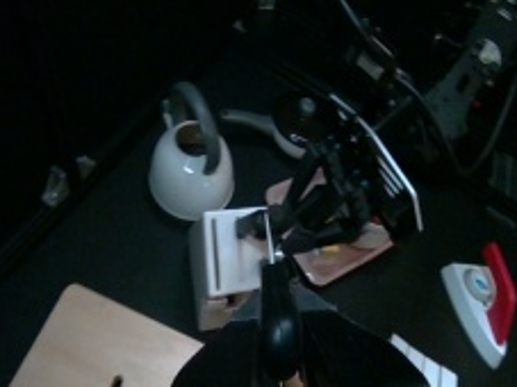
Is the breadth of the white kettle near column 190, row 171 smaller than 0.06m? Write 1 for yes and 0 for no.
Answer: 0
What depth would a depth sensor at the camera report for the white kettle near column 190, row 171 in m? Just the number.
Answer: 0.480
